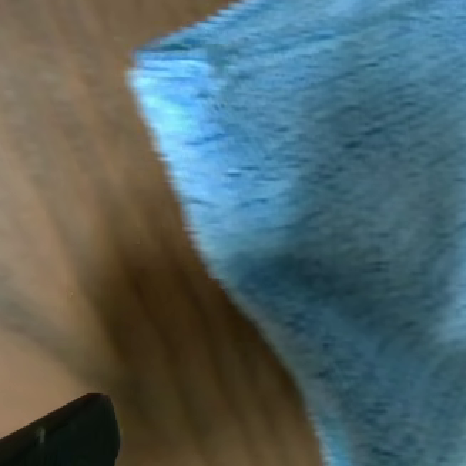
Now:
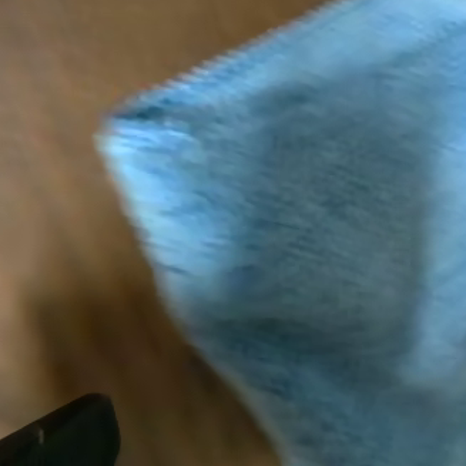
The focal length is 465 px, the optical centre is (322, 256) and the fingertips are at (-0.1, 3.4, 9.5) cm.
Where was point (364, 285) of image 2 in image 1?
[381, 229]
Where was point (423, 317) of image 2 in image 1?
[443, 265]
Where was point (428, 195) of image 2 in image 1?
[445, 140]
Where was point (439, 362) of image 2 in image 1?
[458, 311]
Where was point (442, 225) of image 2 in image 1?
[460, 173]
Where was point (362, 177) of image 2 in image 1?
[376, 118]
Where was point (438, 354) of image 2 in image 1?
[457, 302]
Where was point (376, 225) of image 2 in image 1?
[393, 169]
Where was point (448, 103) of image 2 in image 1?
out of view
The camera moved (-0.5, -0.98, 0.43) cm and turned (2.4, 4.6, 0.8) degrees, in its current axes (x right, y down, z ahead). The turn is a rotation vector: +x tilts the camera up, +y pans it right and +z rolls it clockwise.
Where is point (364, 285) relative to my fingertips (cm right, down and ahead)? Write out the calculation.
Match in image 1: (381, 229)
Lens distortion: small
Without the rotation = (381, 229) rotated by (-2.4, -4.6, -0.8) degrees = (343, 248)
Disparity in y = 248 - 285 = -37 px
Pixels from centre = 248 - 256 = -8 px
Depth = (focal length * move down - pixels from centre * move ahead) / disparity = (465 * (-0.98) - (-8) * 0.43) / (-37) = (-455.7 - (-3.44)) / (-37) = -452.26 / (-37) = 12.2 cm
Right of the camera = (x - centre x) * depth / focal length = (364 - 322) * 12.2 / 465 = 1.1 cm
Down from the camera = (y - centre y) * depth / focal length = (285 - 256) * 12.2 / 465 = 0.8 cm
From the fingertips = (right, down, depth) - fingertips = (1.1, 0.8, 12.2) - (-0.1, 3.4, 9.5) = (1.2, -2.6, 2.7) cm
If I closed now, would that point be between the fingertips? no
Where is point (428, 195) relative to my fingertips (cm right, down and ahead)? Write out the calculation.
Match in image 1: (445, 140)
Lens distortion: small
Without the rotation = (445, 140) rotated by (-2.4, -4.6, -0.8) degrees = (403, 161)
Disparity in y = 161 - 195 = -34 px
Pixels from centre = 161 - 256 = -95 px
Depth = (focal length * move down - pixels from centre * move ahead) / disparity = (465 * (-0.98) - (-95) * 0.43) / (-34) = (-455.7 - (-40.85)) / (-34) = -414.85 / (-34) = 12.2 cm
Right of the camera = (x - centre x) * depth / focal length = (428 - 322) * 12.2 / 465 = 2.8 cm
Down from the camera = (y - centre y) * depth / focal length = (195 - 256) * 12.2 / 465 = -1.6 cm
From the fingertips = (right, down, depth) - fingertips = (2.8, -1.6, 12.2) - (-0.1, 3.4, 9.5) = (2.9, -5.0, 2.7) cm
If I closed now, would that point be between the fingertips? no
